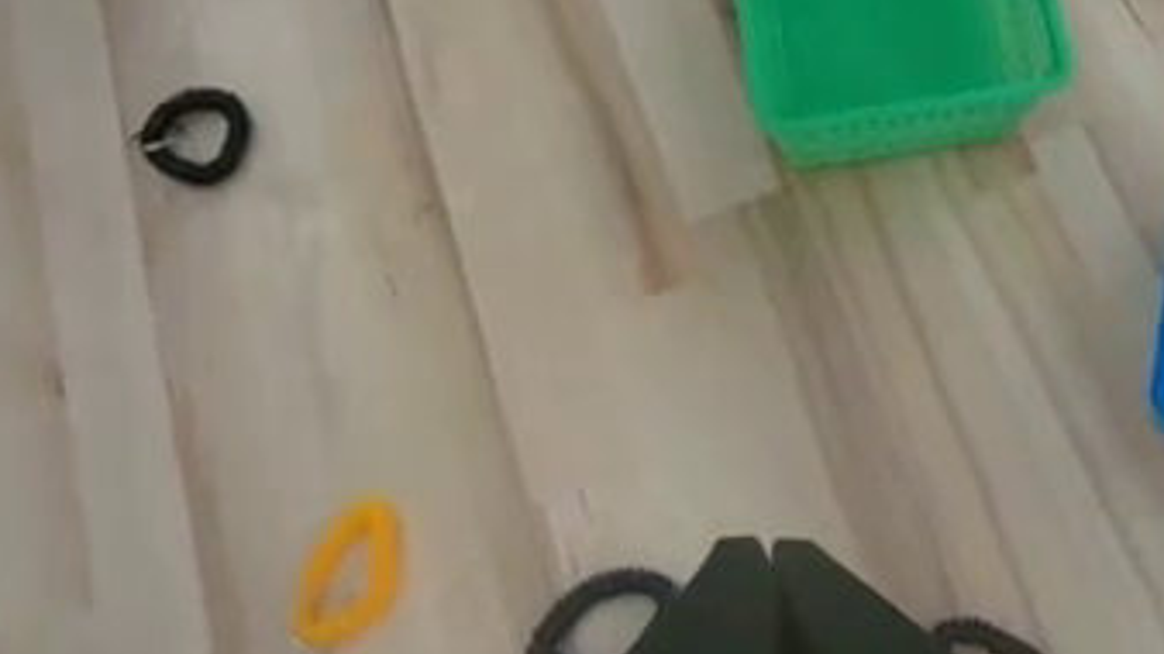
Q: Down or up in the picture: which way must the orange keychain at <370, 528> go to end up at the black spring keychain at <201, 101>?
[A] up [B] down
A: A
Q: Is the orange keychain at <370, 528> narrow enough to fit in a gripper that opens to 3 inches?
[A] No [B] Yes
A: B
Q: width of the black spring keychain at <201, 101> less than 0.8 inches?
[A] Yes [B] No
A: B
